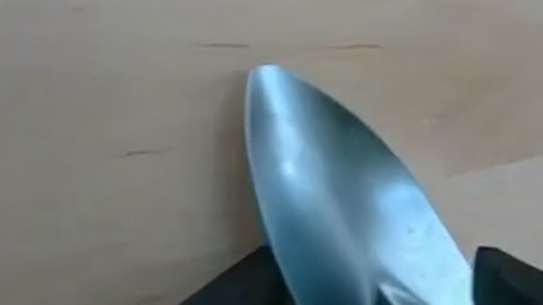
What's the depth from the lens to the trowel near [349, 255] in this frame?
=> roughly 93 mm
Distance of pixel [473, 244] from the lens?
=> roughly 118 mm
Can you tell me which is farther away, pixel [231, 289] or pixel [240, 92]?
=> pixel [240, 92]
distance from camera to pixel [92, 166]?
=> roughly 99 mm
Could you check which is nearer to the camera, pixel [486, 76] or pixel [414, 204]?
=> pixel [414, 204]
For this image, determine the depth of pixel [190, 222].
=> roughly 102 mm
